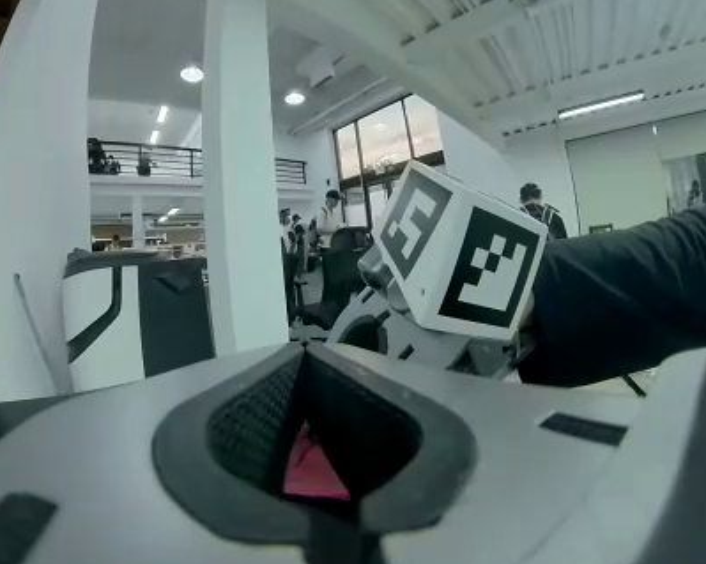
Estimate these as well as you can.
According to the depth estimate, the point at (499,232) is 120 mm from the camera.
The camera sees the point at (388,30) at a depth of 1523 mm.
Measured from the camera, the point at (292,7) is 953 mm away.
